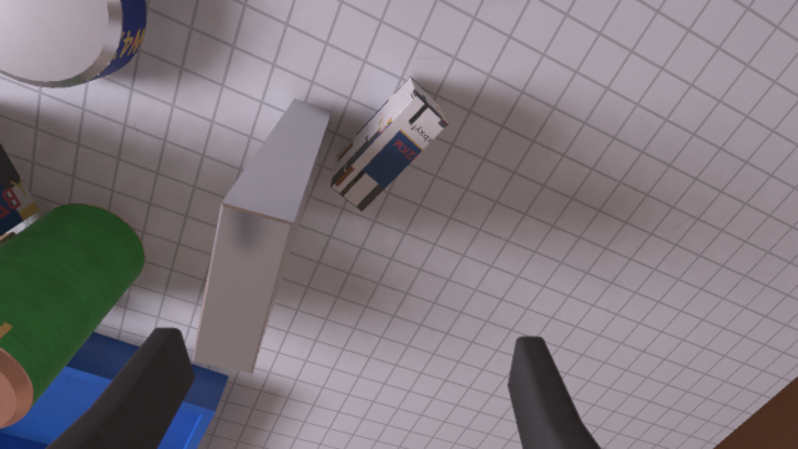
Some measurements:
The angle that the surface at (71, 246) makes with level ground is 90 degrees.
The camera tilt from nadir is 28 degrees.
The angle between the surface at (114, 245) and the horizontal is 90 degrees.
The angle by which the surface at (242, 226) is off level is 0 degrees.
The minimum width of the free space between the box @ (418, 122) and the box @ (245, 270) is 10 mm.
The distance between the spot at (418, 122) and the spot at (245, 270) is 117 mm.
